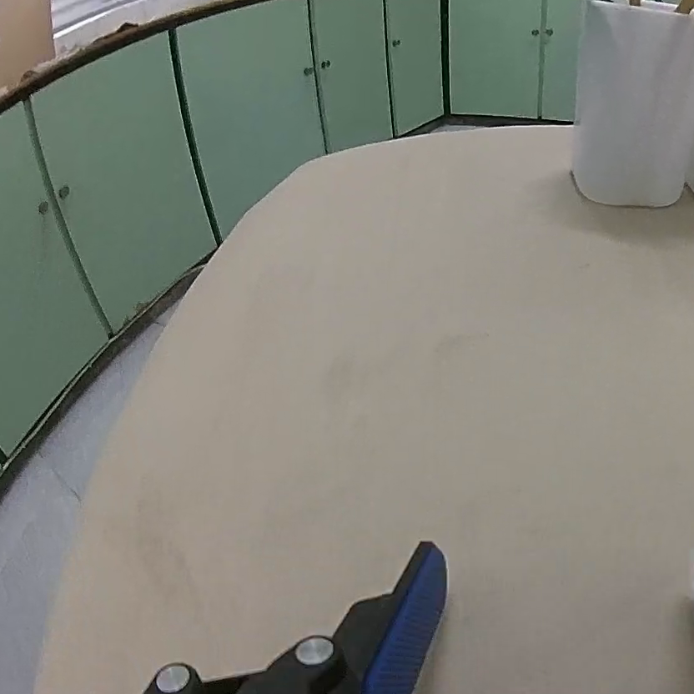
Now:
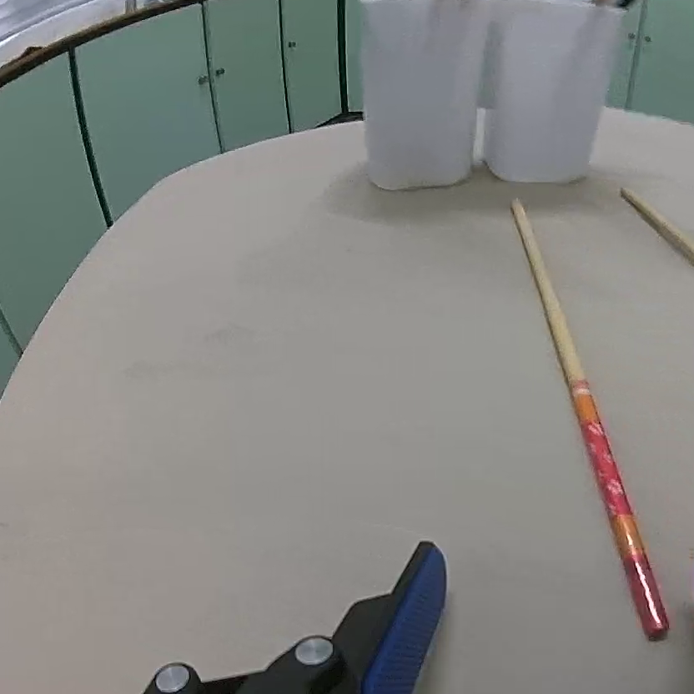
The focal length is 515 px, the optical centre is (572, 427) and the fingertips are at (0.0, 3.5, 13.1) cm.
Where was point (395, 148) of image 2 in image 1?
[618, 164]
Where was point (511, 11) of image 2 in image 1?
out of view
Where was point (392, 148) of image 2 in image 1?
[614, 164]
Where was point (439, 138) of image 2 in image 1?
[660, 160]
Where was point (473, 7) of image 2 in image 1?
out of view
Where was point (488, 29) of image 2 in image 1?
out of view
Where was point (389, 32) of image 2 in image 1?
[629, 46]
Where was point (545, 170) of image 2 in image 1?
out of view
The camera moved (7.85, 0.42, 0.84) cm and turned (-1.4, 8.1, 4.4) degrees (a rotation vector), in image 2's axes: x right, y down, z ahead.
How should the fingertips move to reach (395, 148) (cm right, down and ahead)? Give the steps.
Match in image 1: (618, 164)
Lens distortion: too large to triangulate
Estimated depth ≈ 25.6 cm
Right of the camera ≈ -10.4 cm
Down from the camera ≈ -16.3 cm
From the fingertips = (right, down, depth) - fingertips = (-10.4, -16.3, 25.6) - (0.0, 3.5, 13.1) = (-10.4, -19.8, 12.5) cm
Would the fingertips close on that exact spot? no
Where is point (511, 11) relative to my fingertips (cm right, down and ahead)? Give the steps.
Match in image 1: out of view, so can't triangulate
Estimated depth ≈ 20.4 cm
Right of the camera ≈ -3.2 cm
Down from the camera ≈ -22.0 cm
From the fingertips = (right, down, depth) - fingertips = (-3.2, -22.0, 20.4) - (0.0, 3.5, 13.1) = (-3.2, -25.5, 7.3) cm
Would the fingertips close on that exact spot? no
